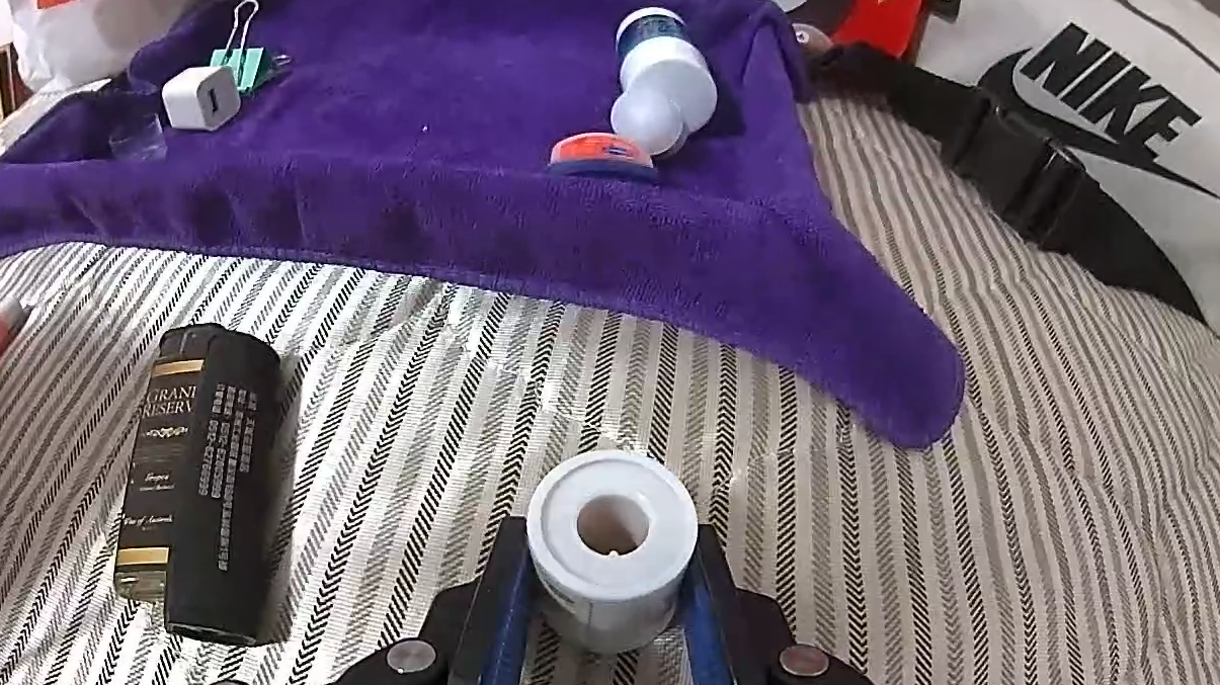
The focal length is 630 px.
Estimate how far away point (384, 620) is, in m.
0.114
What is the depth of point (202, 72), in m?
0.218
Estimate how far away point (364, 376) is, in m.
0.152
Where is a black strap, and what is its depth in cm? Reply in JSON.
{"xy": [1035, 180], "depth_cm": 21.5}
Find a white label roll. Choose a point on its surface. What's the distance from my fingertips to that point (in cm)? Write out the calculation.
Where the fingertips would meet: pixel (610, 558), depth ~ 12.9 cm
White label roll: pixel (613, 527), depth ~ 11.0 cm
Ahead = object depth - fingertip depth = 11.0 - 12.9 = -1.9 cm
Right of the fingertips ~ 0.0 cm
Down from the fingertips ~ -1.1 cm
Straight-line distance = sqrt(ahead**2 + right**2 + down**2) = sqrt((-1.9)**2 + 0.0**2 + (-1.1)**2) = 2.2 cm
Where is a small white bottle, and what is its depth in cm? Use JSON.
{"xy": [669, 89], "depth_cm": 21.6}
